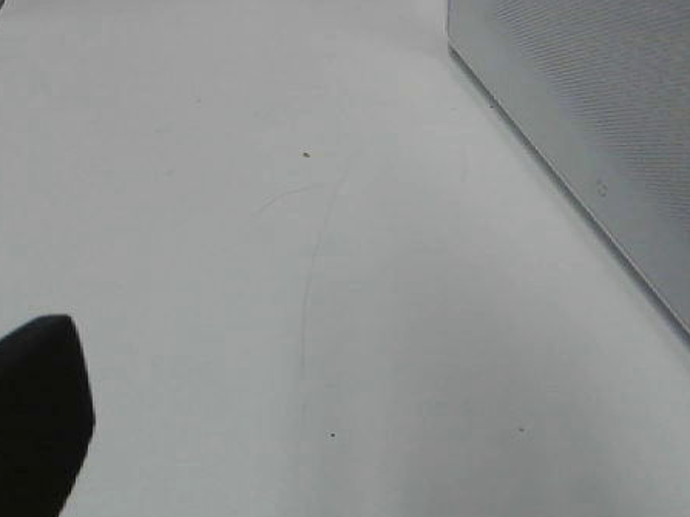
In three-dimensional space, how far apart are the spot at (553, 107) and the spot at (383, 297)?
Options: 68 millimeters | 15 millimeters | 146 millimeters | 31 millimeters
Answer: 146 millimeters
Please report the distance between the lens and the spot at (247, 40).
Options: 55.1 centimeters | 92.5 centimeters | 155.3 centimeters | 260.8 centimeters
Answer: 55.1 centimeters
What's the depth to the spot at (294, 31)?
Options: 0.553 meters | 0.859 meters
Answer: 0.553 meters
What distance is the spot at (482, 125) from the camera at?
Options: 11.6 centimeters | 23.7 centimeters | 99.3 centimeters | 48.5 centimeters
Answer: 48.5 centimeters
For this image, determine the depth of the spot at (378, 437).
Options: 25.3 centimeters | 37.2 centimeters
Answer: 37.2 centimeters
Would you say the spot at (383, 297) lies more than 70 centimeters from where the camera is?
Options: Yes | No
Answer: No
